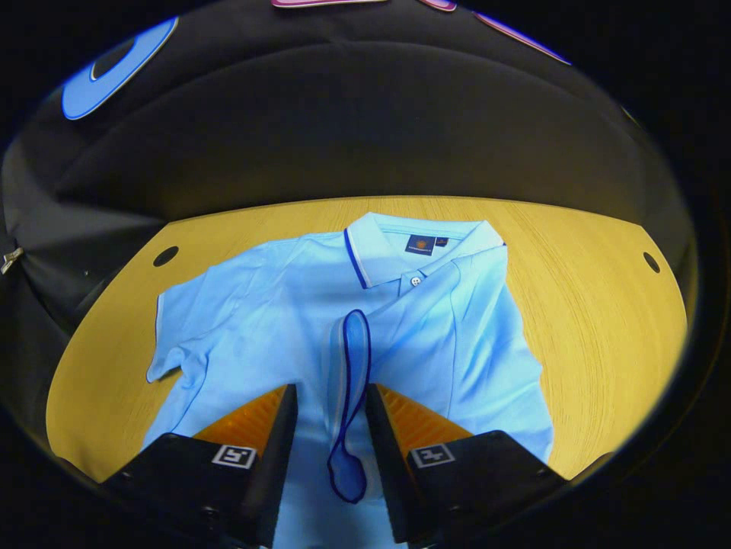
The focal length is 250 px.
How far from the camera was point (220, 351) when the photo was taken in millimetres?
165

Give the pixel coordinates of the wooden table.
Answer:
(588, 304)

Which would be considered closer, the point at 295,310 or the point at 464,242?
the point at 295,310

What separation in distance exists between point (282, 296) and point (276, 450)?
0.523 feet

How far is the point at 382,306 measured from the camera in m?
0.193

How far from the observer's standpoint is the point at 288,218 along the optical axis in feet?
1.030

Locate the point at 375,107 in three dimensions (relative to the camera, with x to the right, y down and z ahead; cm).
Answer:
(2.1, -21.4, 21.6)

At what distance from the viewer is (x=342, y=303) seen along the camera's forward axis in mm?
204

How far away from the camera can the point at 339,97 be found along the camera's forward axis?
7.99 inches

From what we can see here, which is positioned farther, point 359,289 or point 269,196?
point 269,196

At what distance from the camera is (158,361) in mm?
147

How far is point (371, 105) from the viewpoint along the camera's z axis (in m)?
0.213

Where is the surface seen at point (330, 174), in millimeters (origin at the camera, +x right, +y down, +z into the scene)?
(-43, -156, 308)

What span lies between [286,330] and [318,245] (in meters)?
0.122

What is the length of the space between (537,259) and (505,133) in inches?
7.06

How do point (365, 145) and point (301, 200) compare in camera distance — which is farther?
point (301, 200)

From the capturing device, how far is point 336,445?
0.114 meters

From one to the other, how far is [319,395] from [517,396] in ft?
0.446

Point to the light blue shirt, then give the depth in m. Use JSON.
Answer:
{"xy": [252, 320], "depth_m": 0.191}
